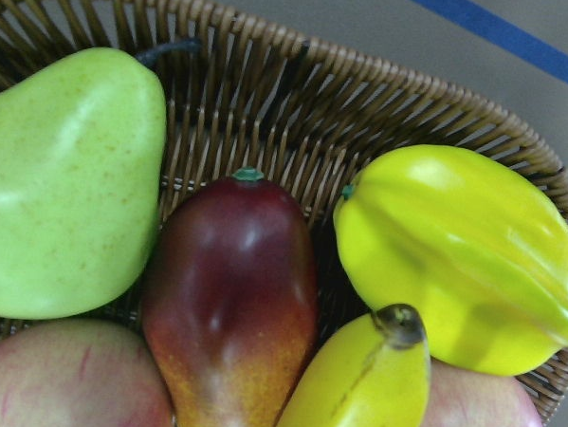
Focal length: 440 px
Weighing the starfruit near (x=454, y=258) against the green pear near (x=65, y=182) for camera distance, the nearer is the green pear.
The distance from the dark red fruit near (x=231, y=287) to the green pear near (x=65, y=182) is 5.7 centimetres.
Out of the point at (x=527, y=298) and the basket near (x=265, y=106), closest to the camera is the point at (x=527, y=298).
